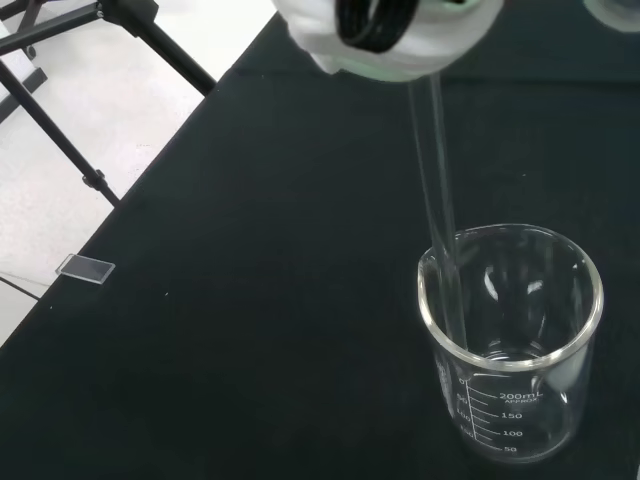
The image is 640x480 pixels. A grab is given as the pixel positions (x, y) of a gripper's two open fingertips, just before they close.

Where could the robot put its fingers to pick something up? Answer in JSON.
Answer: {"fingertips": [[400, 327], [627, 325]]}

